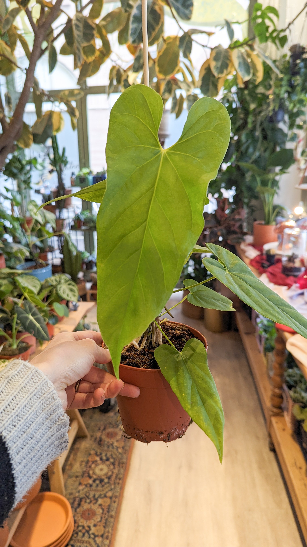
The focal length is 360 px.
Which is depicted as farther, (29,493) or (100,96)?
(100,96)

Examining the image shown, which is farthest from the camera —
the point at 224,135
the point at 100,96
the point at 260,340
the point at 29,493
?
the point at 100,96

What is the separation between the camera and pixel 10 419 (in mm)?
603

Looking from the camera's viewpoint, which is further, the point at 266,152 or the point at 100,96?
the point at 100,96

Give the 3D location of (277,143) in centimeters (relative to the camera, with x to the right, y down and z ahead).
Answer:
(100, -104, 291)

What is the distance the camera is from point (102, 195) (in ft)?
1.80

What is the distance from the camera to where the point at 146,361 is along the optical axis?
0.61 meters

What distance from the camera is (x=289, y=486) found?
1.46m

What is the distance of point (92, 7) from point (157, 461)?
205 centimetres

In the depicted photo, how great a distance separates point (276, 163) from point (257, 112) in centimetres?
46

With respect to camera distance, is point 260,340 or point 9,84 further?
point 9,84

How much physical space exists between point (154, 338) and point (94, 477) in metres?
1.43

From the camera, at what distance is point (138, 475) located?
1.75m

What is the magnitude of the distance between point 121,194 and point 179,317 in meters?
3.13

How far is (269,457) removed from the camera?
1844mm

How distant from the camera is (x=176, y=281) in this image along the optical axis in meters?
0.37

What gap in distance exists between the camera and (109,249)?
1.29 ft

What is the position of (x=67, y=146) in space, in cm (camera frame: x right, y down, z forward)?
(-107, -156, 447)

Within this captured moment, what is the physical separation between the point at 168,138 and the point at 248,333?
6.81 feet

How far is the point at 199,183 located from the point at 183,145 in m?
0.06

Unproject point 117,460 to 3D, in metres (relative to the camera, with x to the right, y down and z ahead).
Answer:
(-0.18, 0.94, 1.83)

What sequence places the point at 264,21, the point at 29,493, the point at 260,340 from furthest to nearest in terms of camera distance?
1. the point at 264,21
2. the point at 260,340
3. the point at 29,493

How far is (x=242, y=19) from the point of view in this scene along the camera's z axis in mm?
3535
